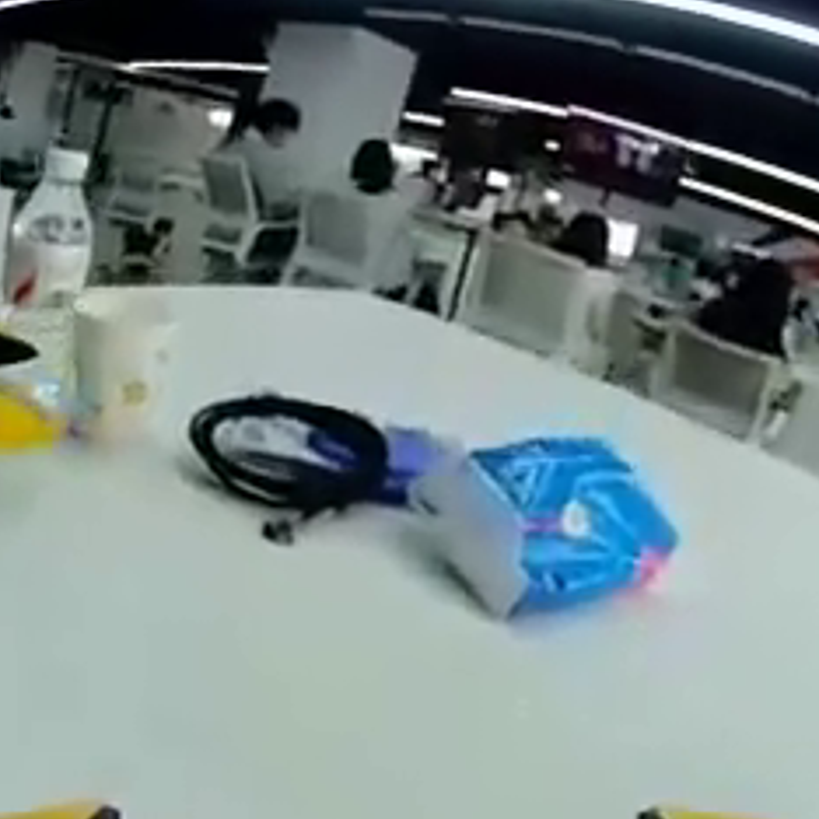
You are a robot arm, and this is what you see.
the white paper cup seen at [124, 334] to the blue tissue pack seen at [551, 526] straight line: 0.280 m
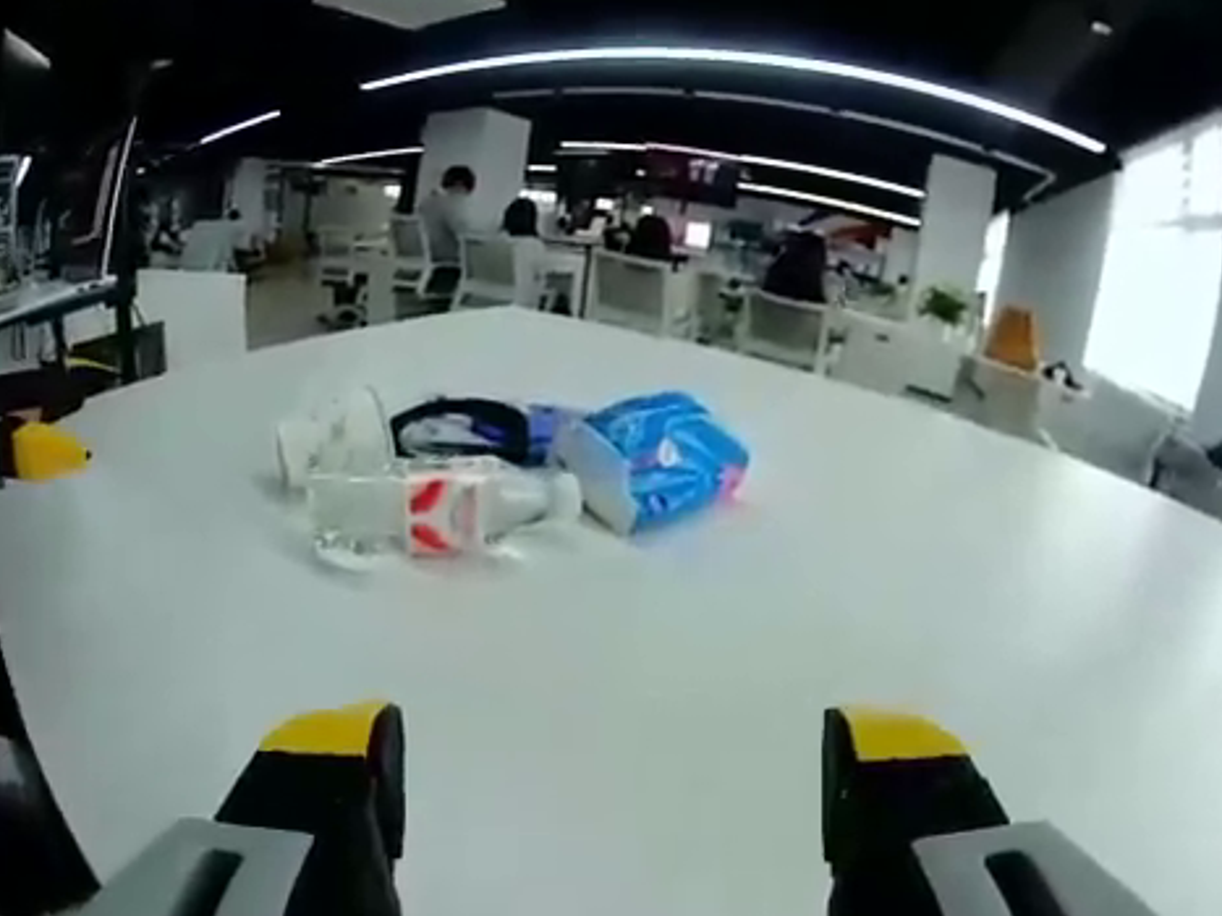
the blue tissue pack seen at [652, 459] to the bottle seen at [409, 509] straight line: 0.186 m
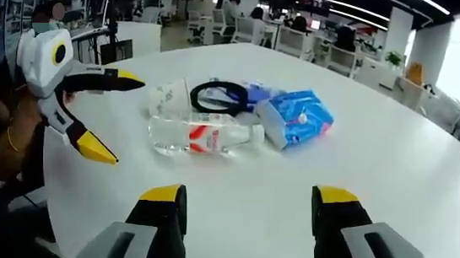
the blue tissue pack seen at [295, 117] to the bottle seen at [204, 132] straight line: 0.161 m
